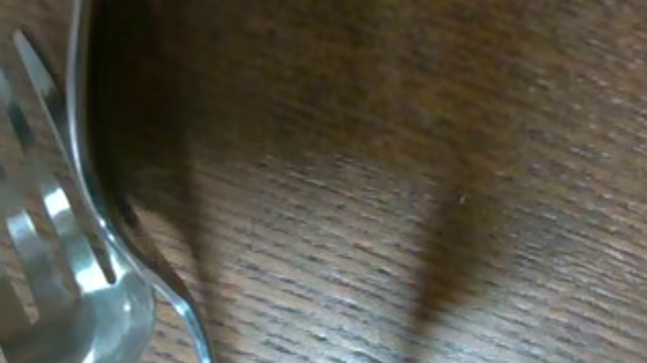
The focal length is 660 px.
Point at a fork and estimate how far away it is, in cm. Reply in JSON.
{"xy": [74, 349], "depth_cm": 10.5}
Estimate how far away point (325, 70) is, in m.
0.093
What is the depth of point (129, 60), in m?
0.096
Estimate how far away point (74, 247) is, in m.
0.102
